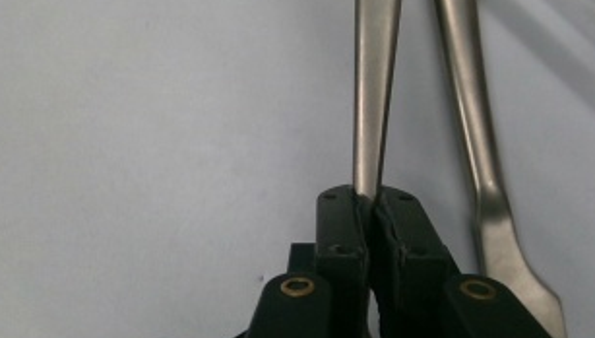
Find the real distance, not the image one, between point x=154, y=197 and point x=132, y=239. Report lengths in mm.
15 mm.
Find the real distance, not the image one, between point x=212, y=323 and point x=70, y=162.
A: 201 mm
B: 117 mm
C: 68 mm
C
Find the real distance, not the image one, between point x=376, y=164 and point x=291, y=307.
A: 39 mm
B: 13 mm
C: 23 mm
A
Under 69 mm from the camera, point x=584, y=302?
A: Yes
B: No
B
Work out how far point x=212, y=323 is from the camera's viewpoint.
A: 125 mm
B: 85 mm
A
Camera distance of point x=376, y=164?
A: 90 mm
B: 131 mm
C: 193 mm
A
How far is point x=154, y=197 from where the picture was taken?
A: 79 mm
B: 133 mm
B
